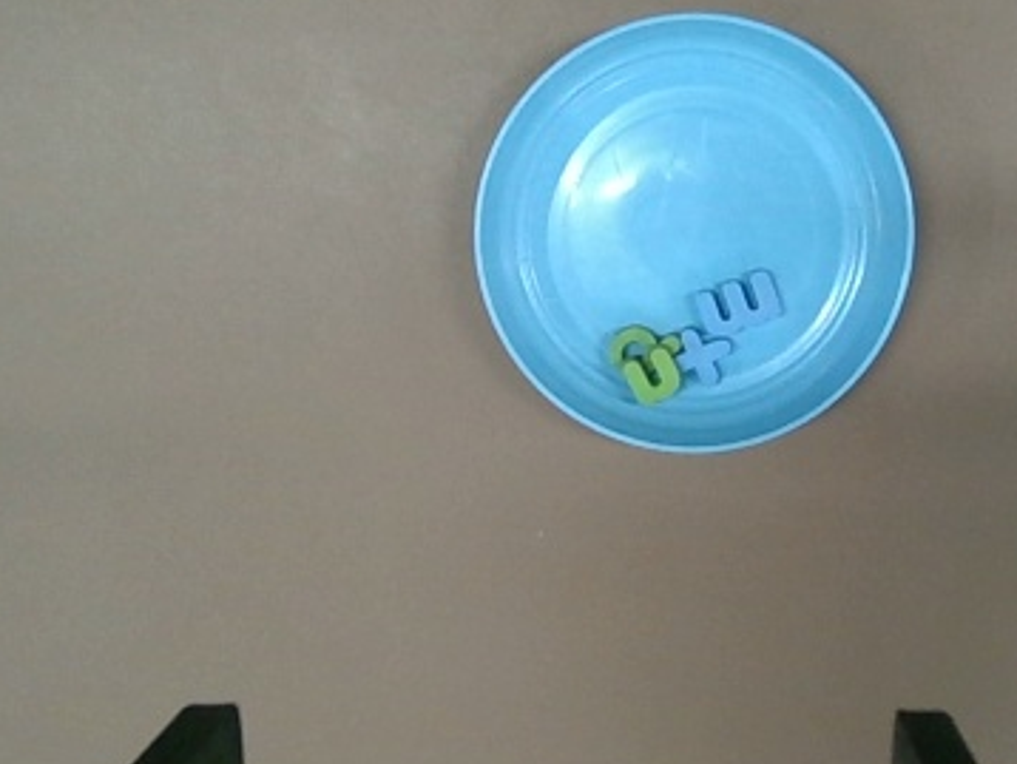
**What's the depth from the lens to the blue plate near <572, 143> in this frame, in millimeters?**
approx. 514 mm

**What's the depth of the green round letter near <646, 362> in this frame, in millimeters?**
approx. 526 mm

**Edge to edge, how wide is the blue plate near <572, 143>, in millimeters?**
approx. 200 mm

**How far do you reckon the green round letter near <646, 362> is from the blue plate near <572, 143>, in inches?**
approx. 4.3 in

